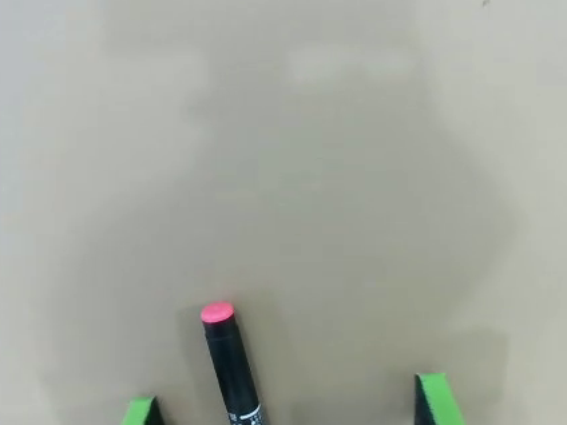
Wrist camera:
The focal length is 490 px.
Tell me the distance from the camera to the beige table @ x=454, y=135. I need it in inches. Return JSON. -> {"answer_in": 4.9}
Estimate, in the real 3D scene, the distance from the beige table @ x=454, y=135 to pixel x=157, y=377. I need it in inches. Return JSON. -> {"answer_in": 4.5}
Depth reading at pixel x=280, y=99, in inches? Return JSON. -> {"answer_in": 4.8}
